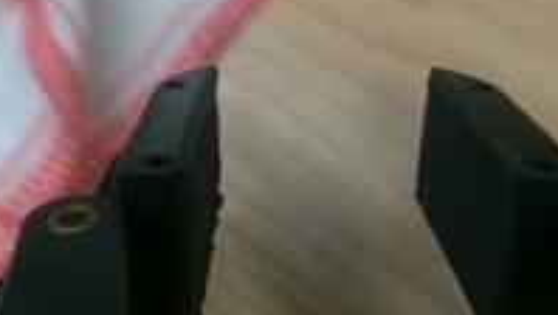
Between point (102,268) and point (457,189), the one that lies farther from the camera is point (457,189).
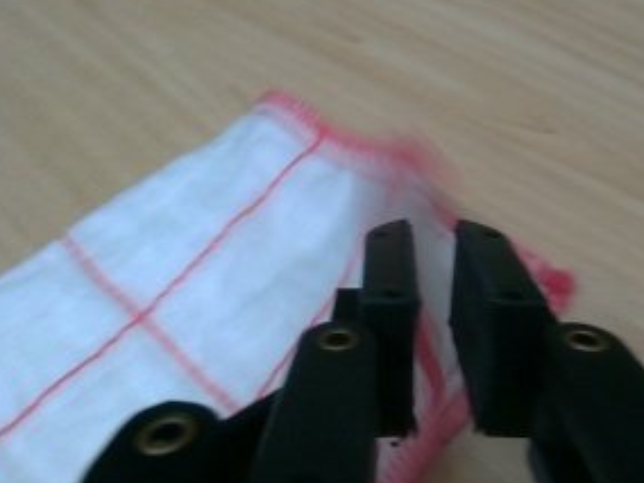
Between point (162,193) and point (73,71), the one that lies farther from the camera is point (73,71).
